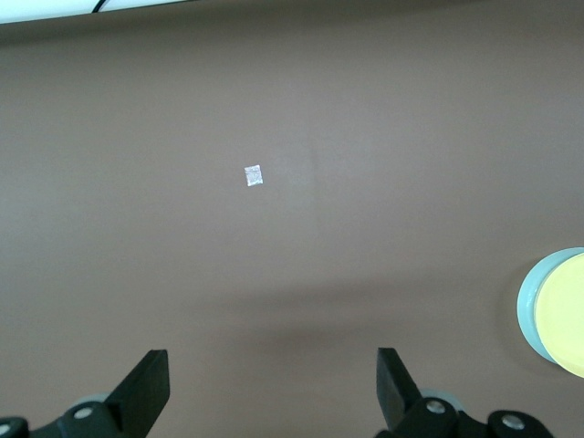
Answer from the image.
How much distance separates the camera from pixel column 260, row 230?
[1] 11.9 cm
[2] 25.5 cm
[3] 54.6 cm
3
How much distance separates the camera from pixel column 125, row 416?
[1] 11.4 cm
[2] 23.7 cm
1
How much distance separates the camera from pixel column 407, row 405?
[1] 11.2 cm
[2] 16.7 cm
1
